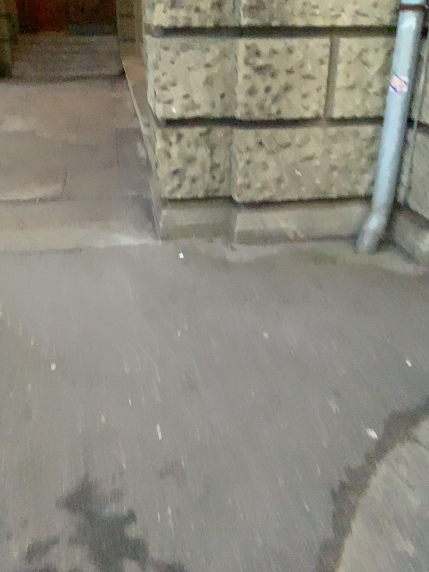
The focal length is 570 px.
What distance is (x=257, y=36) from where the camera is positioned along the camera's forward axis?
3.32m

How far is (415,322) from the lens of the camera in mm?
2863

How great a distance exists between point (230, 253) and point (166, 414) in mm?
1577

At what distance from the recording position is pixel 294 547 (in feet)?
5.45

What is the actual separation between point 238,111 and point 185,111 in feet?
1.09

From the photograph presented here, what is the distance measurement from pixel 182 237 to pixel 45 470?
6.99 ft

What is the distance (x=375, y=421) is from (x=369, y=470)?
26 cm

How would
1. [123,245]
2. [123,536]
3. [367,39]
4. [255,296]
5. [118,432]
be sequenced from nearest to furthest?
[123,536] < [118,432] < [255,296] < [367,39] < [123,245]

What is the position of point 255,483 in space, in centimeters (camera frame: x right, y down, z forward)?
(13, 65, 188)

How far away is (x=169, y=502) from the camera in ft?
5.94

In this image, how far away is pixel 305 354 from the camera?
2.59 meters

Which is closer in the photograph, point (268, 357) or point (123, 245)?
point (268, 357)

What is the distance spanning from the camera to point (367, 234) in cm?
366

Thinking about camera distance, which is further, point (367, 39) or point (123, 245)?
point (123, 245)

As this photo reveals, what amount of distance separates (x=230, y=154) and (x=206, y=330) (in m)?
1.38

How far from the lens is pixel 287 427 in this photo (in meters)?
2.14

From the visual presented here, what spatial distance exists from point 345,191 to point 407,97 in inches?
27.1

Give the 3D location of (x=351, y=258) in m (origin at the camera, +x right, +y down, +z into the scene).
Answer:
(0.86, -0.17, 3.58)

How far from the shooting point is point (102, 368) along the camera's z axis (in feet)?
8.15

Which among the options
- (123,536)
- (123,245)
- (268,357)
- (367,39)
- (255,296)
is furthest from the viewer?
(123,245)

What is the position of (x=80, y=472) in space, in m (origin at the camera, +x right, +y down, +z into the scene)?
(-0.45, 0.64, 1.93)

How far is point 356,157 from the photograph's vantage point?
3649mm

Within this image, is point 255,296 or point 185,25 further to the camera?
point 185,25
